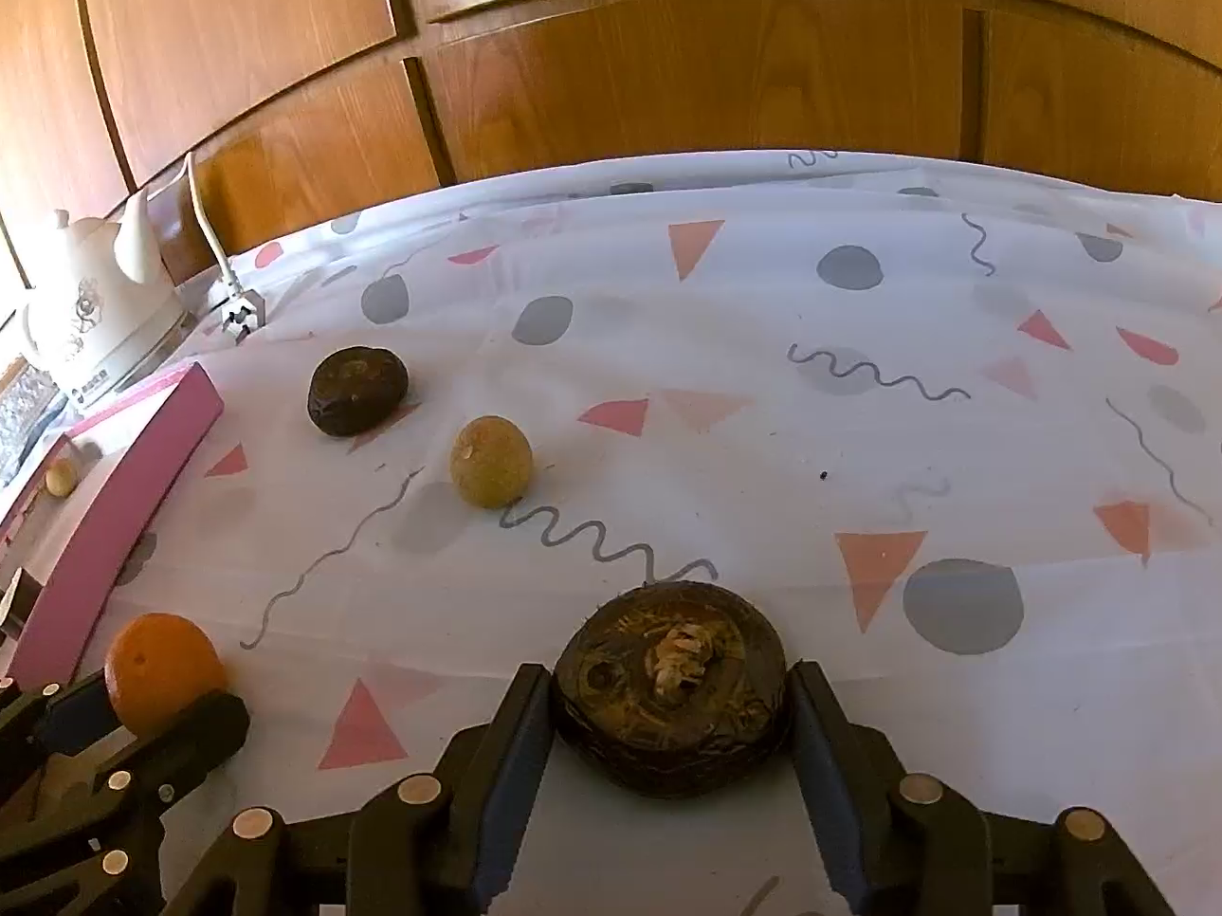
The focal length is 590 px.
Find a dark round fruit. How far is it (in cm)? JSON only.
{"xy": [671, 691], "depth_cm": 9.9}
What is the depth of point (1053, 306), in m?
0.212
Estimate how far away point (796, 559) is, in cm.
14.4
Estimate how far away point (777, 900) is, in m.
0.090
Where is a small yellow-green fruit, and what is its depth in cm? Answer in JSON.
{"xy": [492, 456], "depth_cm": 16.1}
